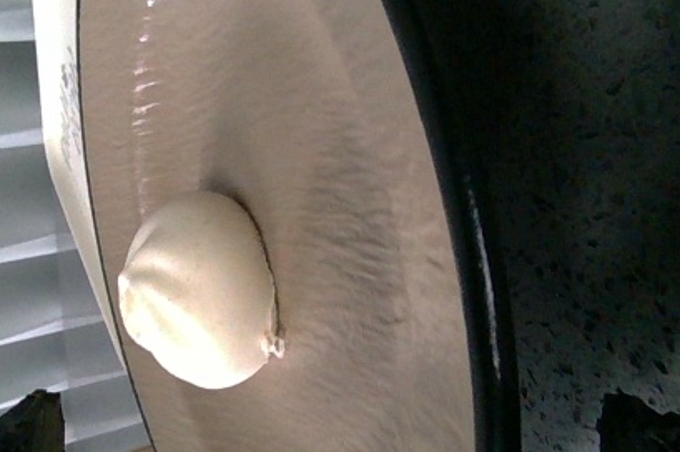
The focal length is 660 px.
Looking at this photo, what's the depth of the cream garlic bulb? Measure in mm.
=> The camera is separated from the cream garlic bulb by 173 mm.
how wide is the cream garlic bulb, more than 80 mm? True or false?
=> false
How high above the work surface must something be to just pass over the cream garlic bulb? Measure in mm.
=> The top of the cream garlic bulb is 59 mm above the work surface.
